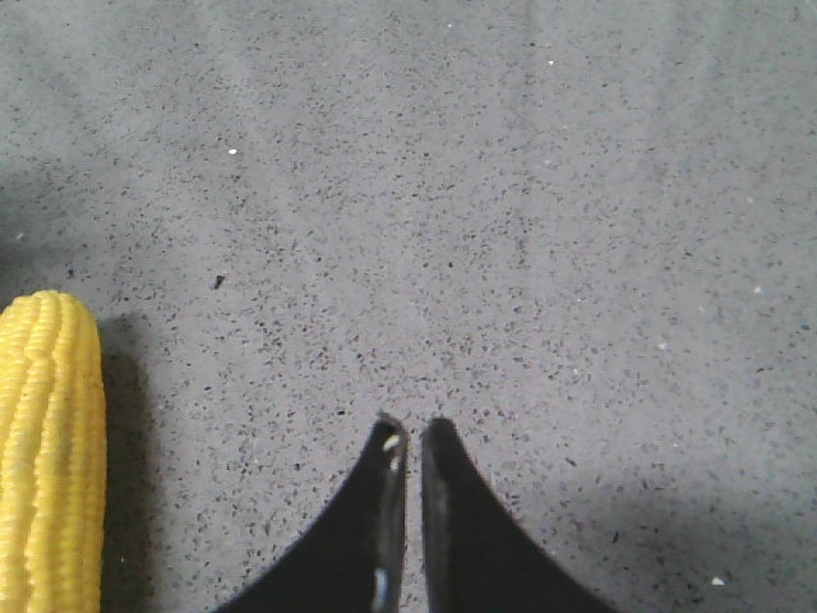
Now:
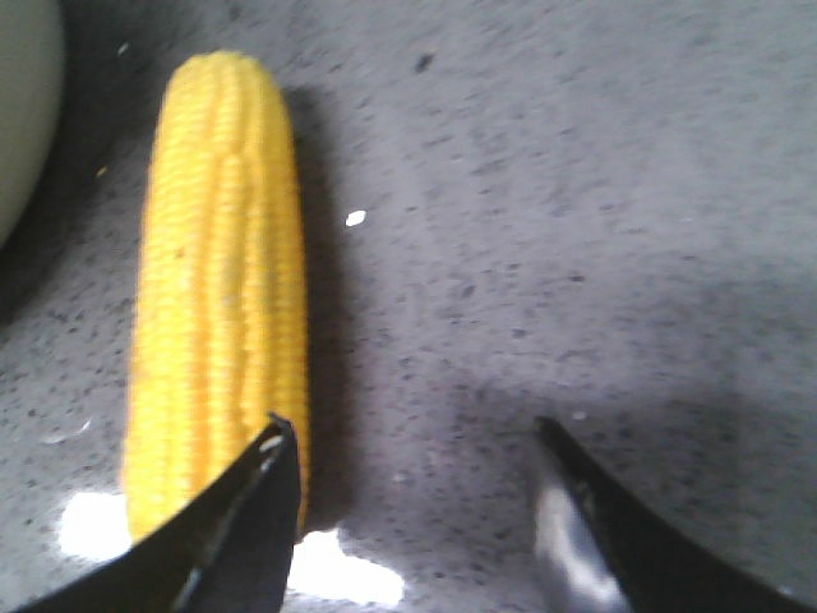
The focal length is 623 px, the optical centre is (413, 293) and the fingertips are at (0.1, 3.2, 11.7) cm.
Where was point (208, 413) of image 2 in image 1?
out of view
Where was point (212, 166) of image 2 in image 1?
[21, 369]
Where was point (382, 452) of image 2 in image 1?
[178, 602]
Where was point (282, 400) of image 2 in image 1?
[65, 548]
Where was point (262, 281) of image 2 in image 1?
[54, 450]
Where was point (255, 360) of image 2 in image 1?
[40, 513]
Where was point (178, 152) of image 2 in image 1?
out of view
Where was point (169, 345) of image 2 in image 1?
out of view
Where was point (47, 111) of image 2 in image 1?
out of view
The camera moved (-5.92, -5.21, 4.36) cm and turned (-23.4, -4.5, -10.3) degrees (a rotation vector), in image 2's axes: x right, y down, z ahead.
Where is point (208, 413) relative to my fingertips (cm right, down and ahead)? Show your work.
In image 1: out of view, so can't triangulate
Depth by eye ≈ 15.4 cm
Right of the camera = (x − centre x) × depth / focal length = (208 − 413) × 15.4 / 623 = -5.1 cm
Down from the camera = (y − centre y) × depth / focal length = (413 − 293) × 15.4 / 623 = 3.0 cm
Offset = (right, down, depth) − fingertips = (-5.1, 3.0, 15.4) − (0.1, 3.2, 11.7) = (-5.2, -0.2, 3.7) cm
Is that point where the fingertips would close? no
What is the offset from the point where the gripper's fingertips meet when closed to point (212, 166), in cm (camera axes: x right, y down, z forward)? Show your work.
In image 1: (21, 369)
Lens distortion: small
Without the rotation = (21, 369) rotated by (23.4, 4.5, 10.3) degrees = (83, 43)
Parallax in x = 83 − 212 = -129 px
Pixels from centre = 83 − 413 = -330 px
Depth = (focal length × move right − pixels from centre × move ahead) / parallax = (623 × (-5.92) − (-330) × 4.36) / (-129) = (-3688.16 − (-1438.8)) / (-129) = -2249.36 / (-129) = 17.4 cm
Right of the camera = (x − centre x) × depth / focal length = (212 − 413) × 17.4 / 623 = -5.6 cm
Down from the camera = (y − centre y) × depth / focal length = (166 − 293) × 17.4 / 623 = -3.5 cm
Offset = (right, down, depth) − fingertips = (-5.6, -3.5, 17.4) − (0.1, 3.2, 11.7) = (-5.7, -6.7, 5.7) cm
Is that point where the fingertips would close? no
